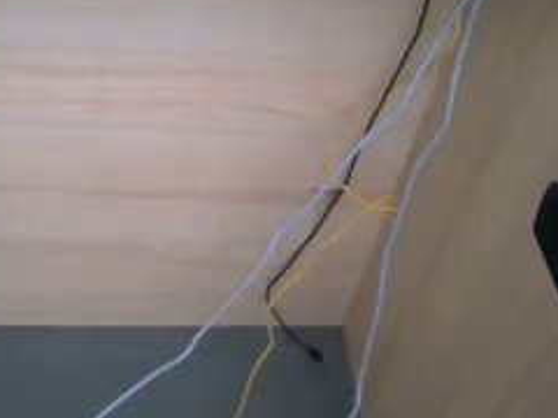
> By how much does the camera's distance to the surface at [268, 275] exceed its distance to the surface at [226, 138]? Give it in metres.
about 0.207 m
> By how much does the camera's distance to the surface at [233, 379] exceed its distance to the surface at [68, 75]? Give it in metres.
about 0.320 m
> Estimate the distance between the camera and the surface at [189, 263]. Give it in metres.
about 1.144 m
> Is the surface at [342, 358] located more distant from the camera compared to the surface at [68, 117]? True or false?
true
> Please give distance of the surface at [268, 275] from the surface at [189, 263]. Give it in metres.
about 0.127 m
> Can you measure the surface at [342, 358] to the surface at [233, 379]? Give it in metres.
about 0.182 m
